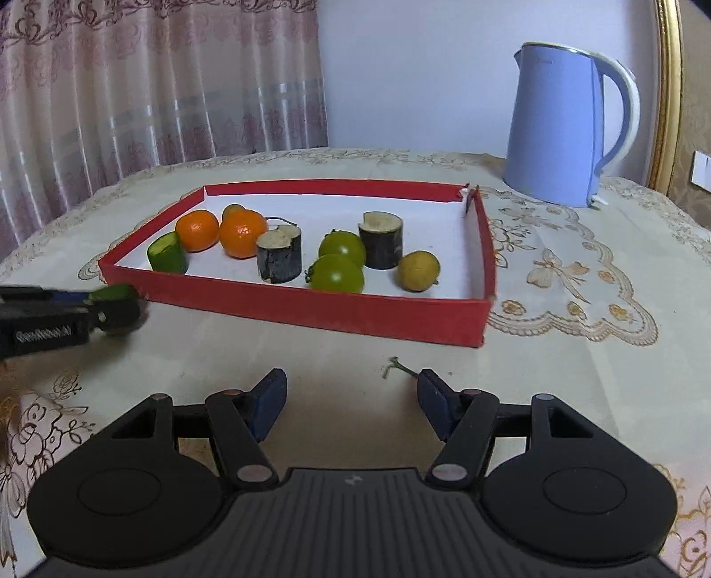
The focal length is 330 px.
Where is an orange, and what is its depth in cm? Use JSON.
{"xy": [198, 227], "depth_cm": 28.8}
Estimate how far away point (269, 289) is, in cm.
19.0
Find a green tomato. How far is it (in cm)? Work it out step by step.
Pixel: (334, 274)
Opposite edges: (307, 271), (363, 274)
Size in pixels = √((363 − 307)² + (274 − 271)²) = 56 px
Physical size ≈ 3.6 cm
Depth = focal length × physical size ÷ size in pixels = 330 × 3.6 ÷ 56 = 21.2 cm
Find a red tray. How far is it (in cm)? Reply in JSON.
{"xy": [450, 314], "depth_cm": 17.3}
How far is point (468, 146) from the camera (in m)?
1.027
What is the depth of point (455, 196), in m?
0.318
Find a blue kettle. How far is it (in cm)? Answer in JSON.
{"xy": [556, 161], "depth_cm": 36.5}
